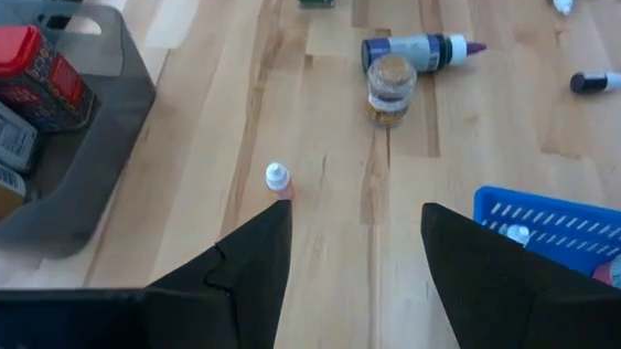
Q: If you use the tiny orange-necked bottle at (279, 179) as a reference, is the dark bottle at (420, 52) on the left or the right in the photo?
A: right
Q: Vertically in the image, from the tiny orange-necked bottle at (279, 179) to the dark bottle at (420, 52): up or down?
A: up
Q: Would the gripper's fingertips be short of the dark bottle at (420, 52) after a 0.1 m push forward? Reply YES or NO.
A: YES.
